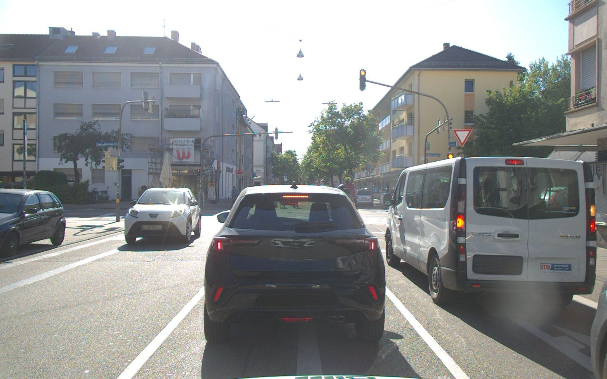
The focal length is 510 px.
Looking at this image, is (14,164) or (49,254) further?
(14,164)

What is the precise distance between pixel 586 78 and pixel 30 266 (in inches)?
609

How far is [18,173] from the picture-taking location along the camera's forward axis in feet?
150

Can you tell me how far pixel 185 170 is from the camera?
1848 inches

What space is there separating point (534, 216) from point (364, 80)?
16.6m

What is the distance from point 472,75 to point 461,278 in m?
44.6

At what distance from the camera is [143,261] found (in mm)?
10803

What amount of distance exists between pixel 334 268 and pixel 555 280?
3.30m

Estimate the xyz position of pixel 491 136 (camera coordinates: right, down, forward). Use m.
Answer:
(14.22, -3.65, 39.58)

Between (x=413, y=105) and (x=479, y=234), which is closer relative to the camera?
(x=479, y=234)

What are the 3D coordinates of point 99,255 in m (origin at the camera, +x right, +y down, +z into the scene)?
(-4.80, 1.52, 11.72)

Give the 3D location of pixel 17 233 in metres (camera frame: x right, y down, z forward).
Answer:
(-6.65, 1.02, 11.68)

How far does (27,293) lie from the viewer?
7.54 meters

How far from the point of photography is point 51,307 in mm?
6652

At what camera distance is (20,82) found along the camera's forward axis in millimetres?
46739

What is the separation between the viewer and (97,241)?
15.0 meters

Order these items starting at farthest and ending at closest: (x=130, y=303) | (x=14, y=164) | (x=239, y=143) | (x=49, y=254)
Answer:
(x=239, y=143)
(x=14, y=164)
(x=49, y=254)
(x=130, y=303)

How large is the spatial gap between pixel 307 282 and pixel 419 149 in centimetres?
4408

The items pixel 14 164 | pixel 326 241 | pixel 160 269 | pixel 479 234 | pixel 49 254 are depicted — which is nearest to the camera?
pixel 326 241

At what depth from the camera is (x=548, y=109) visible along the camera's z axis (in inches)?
1506

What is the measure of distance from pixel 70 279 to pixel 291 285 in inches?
224

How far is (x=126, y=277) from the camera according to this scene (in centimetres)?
889

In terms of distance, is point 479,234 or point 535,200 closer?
point 479,234
